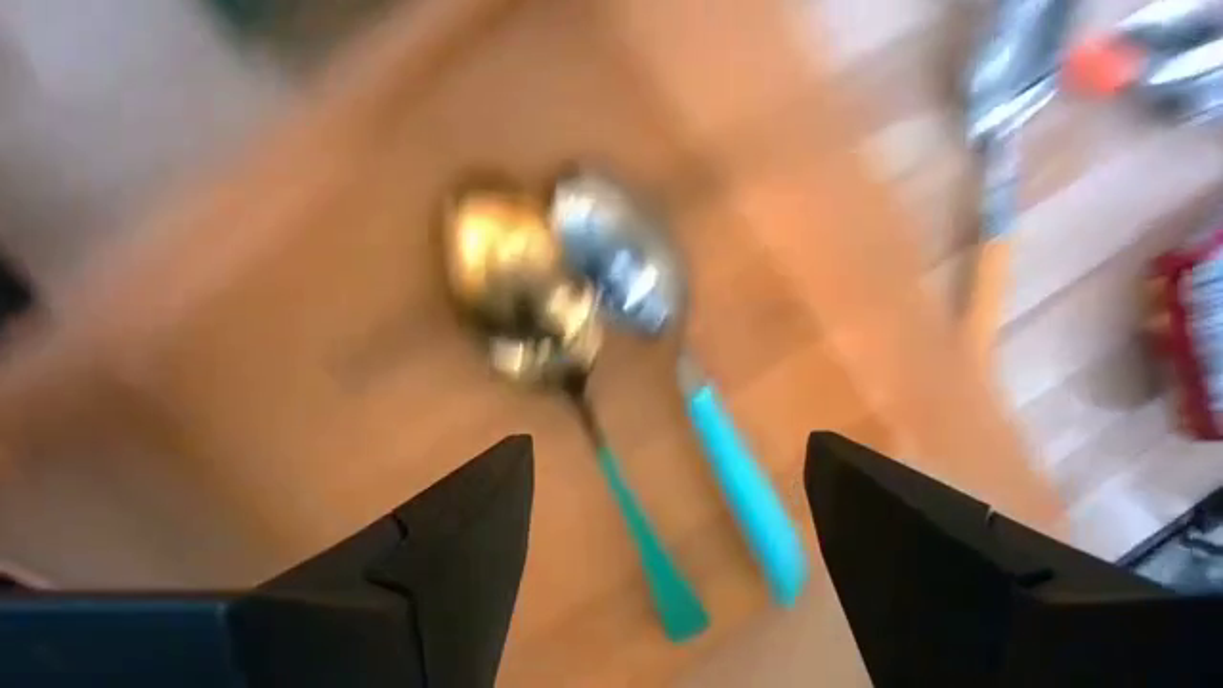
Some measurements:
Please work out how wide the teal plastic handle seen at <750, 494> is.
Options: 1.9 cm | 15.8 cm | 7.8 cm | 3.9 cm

1.9 cm

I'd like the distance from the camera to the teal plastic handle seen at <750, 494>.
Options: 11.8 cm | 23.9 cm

23.9 cm

